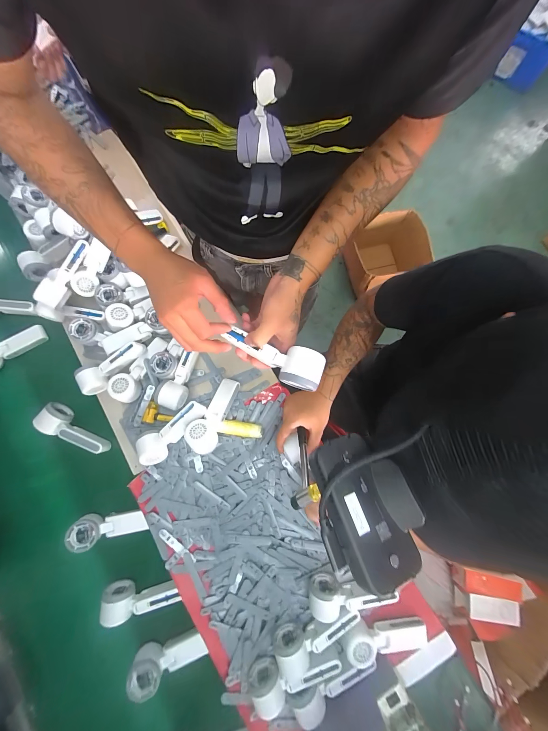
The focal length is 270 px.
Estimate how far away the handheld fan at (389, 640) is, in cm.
49.8
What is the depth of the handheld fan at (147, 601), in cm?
53.1
